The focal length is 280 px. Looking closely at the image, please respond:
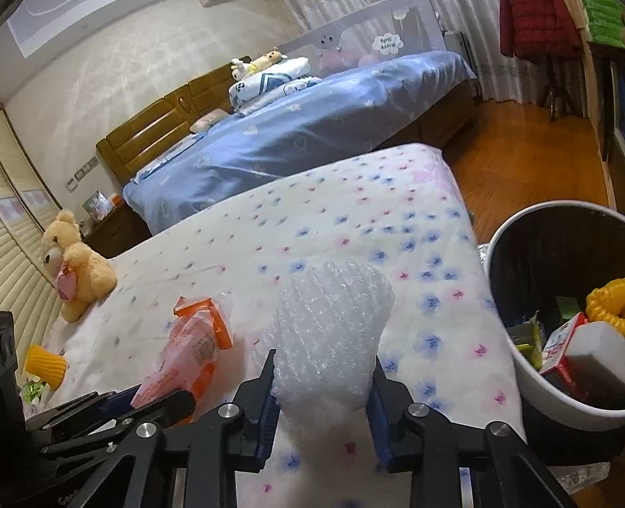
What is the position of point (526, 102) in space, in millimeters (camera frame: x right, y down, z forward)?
(1709, -1315, 1538)

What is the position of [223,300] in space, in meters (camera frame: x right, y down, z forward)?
(-0.064, 0.032, 0.193)

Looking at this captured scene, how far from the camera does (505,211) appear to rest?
0.827 m

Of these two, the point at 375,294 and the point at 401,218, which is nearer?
the point at 375,294

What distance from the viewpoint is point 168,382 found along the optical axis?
138 millimetres

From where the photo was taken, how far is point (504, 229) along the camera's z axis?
193 mm

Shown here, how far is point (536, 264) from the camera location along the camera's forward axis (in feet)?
0.674

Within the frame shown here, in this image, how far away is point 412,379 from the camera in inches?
4.95

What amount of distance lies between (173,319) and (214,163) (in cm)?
45.7

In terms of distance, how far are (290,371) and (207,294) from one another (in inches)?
8.31

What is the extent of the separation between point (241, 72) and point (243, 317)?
1.959 m

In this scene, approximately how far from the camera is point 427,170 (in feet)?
0.871

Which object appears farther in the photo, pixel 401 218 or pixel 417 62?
pixel 417 62

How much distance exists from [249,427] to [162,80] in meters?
2.938

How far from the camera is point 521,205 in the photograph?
31.88 inches

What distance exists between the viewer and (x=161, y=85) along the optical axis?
2.008 meters

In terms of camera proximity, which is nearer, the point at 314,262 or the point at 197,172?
the point at 314,262
